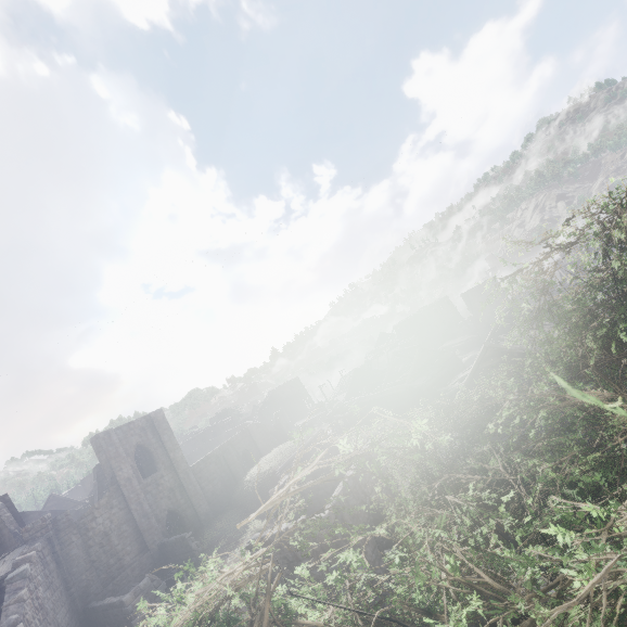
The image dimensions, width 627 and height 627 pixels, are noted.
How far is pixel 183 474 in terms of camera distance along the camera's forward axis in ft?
100

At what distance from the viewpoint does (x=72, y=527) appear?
22.9m

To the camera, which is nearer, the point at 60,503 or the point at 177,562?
the point at 177,562

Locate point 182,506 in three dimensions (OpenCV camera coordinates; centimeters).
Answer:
(-1110, 1647, 2934)

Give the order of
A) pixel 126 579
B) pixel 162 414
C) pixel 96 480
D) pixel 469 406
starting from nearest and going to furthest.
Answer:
pixel 469 406
pixel 126 579
pixel 162 414
pixel 96 480

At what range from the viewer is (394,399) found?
40.1 m

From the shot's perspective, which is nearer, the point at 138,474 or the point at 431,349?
the point at 138,474

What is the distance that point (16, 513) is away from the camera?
28.8 meters

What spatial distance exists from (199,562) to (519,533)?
91.9ft

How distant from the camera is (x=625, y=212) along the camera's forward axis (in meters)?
3.27

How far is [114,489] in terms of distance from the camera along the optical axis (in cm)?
2609

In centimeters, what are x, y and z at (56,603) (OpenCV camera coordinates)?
(-1431, 1626, 1922)

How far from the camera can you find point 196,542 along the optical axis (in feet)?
80.1

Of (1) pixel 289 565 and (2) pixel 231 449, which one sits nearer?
(1) pixel 289 565

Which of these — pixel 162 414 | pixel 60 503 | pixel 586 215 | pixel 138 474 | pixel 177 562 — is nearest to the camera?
pixel 586 215

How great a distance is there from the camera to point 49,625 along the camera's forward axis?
57.7 feet

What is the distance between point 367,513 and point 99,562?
2089 centimetres

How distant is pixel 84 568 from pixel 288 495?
30.0 meters

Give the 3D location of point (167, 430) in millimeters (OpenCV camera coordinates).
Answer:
(-13296, 10747, 31556)

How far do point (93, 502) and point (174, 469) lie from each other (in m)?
14.7

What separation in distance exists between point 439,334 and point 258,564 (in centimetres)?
7069

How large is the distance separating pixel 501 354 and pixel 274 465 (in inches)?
793

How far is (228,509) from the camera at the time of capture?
103 ft
